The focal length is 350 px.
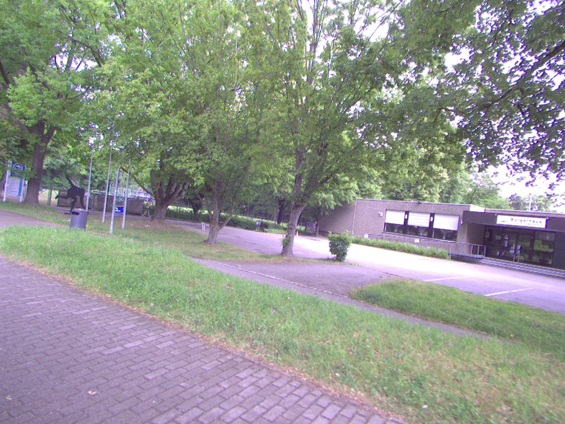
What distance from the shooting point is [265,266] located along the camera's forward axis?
13171mm

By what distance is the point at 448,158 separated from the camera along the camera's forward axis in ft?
32.4

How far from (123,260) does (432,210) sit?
2846cm

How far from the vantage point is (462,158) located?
8.50 metres

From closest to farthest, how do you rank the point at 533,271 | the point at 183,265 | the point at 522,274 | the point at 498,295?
the point at 183,265 → the point at 498,295 → the point at 522,274 → the point at 533,271

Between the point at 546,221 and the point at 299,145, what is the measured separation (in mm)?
19110

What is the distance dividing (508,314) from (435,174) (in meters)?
4.64

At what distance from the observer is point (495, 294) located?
1334 centimetres

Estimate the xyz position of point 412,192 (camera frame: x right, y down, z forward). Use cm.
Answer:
(2249, -333, 5962)

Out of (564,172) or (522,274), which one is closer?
(564,172)

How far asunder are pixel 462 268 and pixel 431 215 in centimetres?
968

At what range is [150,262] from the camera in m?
6.33

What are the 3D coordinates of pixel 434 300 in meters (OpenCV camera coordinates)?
(4.72, 2.63, 10.57)

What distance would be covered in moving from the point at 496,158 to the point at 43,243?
10594 millimetres

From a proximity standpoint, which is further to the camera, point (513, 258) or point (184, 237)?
point (513, 258)

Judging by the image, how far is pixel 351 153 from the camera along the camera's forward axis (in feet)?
37.7

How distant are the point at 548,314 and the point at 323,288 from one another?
22.4ft

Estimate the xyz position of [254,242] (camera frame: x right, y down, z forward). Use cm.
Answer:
(-184, 196, 2304)

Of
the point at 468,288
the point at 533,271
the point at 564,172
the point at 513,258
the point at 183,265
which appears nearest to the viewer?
the point at 183,265

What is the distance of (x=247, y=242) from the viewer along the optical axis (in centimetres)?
2233

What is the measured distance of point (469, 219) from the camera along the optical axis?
2652 cm

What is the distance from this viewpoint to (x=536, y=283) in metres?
17.6

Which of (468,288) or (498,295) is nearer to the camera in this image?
(498,295)
